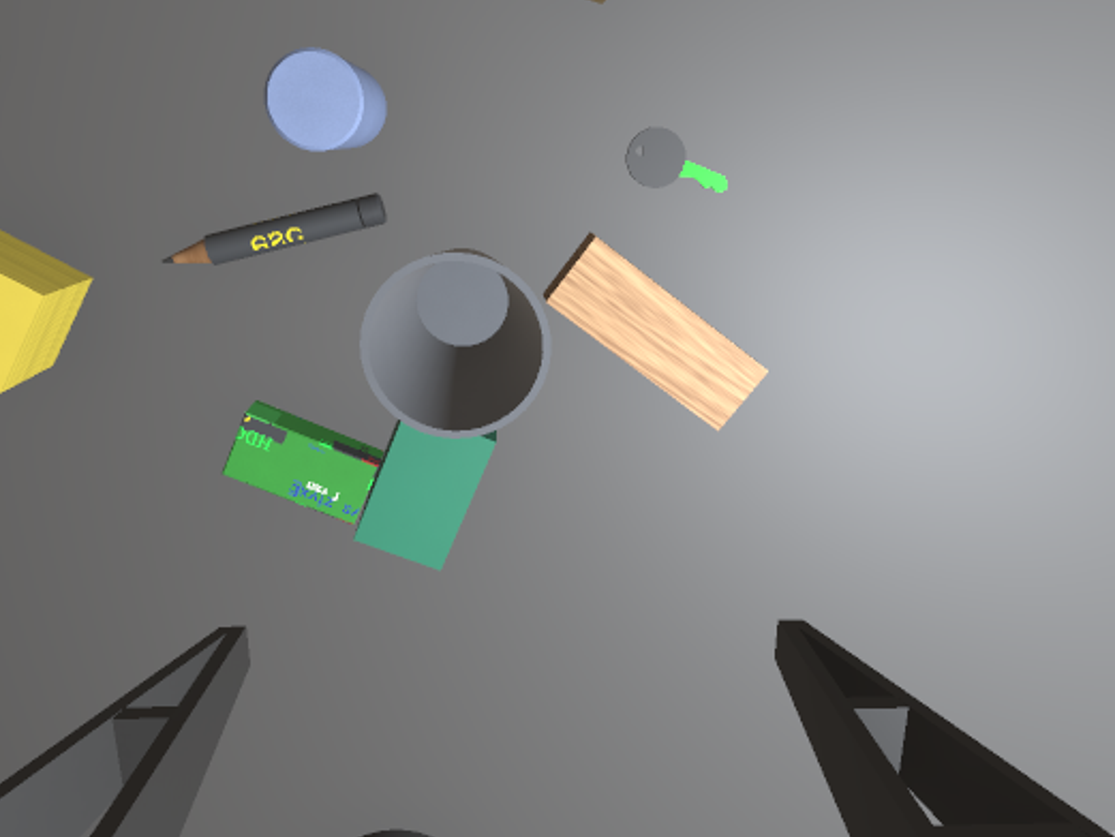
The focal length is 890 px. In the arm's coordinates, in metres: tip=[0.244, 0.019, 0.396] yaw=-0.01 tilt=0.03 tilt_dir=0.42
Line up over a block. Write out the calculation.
Block: pixel (653, 332)
Going straight down, the gripper lands at: (494, 290)
Error right in the image ≈ 0.073 m
Error up in the image ≈ -0.016 m
Image right, in the arm's axes = (cos(yaw), sin(yaw)) = (cos(-0.01), sin(-0.01)) = (1.000, -0.010)
Image up, in the arm's axes = (-sin(yaw), cos(yaw)) = (0.010, 1.000)
Move = error right × image right + error up × image up = 0.073 × (1.000, -0.010) + (-0.016) × (0.010, 1.000) = (0.073, -0.017) m
Target = tip + move = (0.244, 0.019) + (0.073, -0.017) = (0.317, 0.002) m
Distance to move = √(0.073² + (-0.017)²) = 0.075 m
Lined up to begin with (within 0.02 m)? 0.075 ≥ 0.02, so no
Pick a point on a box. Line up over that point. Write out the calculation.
Box: pixel (302, 461)
Going straight down, the gripper lands at: (494, 290)
Error right in the image ≈ -0.090 m
Error up in the image ≈ -0.077 m
Image right, in the arm's axes = (cos(yaw), sin(yaw)) = (cos(-0.01), sin(-0.01)) = (1.000, -0.010)
Image up, in the arm's axes = (-sin(yaw), cos(yaw)) = (0.010, 1.000)
Move = error right × image right + error up × image up = -0.090 × (1.000, -0.010) + (-0.077) × (0.010, 1.000) = (-0.091, -0.076) m
Target = tip + move = (0.244, 0.019) + (-0.091, -0.076) = (0.153, -0.057) m
Distance to move = √((-0.091)² + (-0.076)²) = 0.119 m
Lined up to begin with (within 0.02 m)? 0.119 ≥ 0.02, so no
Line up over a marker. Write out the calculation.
Marker: pixel (285, 232)
Going straight down, the gripper lands at: (494, 290)
Error right in the image ≈ -0.092 m
Error up in the image ≈ 0.028 m
Image right, in the arm's axes = (cos(yaw), sin(yaw)) = (cos(-0.01), sin(-0.01)) = (1.000, -0.010)
Image up, in the arm's axes = (-sin(yaw), cos(yaw)) = (0.010, 1.000)
Move = error right × image right + error up × image up = -0.092 × (1.000, -0.010) + 0.028 × (0.010, 1.000) = (-0.092, 0.029) m
Target = tip + move = (0.244, 0.019) + (-0.092, 0.029) = (0.152, 0.048) m
Distance to move = √((-0.092)² + 0.029²) = 0.096 m
Lined up to begin with (within 0.02 m)? 0.096 ≥ 0.02, so no
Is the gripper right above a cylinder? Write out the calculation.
Cylinder: pixel (324, 101)
Going straight down, the gripper lands at: (494, 290)
Error right in the image ≈ -0.061 m
Error up in the image ≈ 0.081 m
Image right, in the arm's axes = (cos(yaw), sin(yaw)) = (cos(-0.01), sin(-0.01)) = (1.000, -0.010)
Image up, in the arm's axes = (-sin(yaw), cos(yaw)) = (0.010, 1.000)
Move = error right × image right + error up × image up = -0.061 × (1.000, -0.010) + 0.081 × (0.010, 1.000) = (-0.060, 0.082) m
Target = tip + move = (0.244, 0.019) + (-0.060, 0.082) = (0.184, 0.101) m
Distance to move = √((-0.060)² + 0.082²) = 0.102 m
Lined up (within 0.02 m)? 0.102 ≥ 0.02, so no
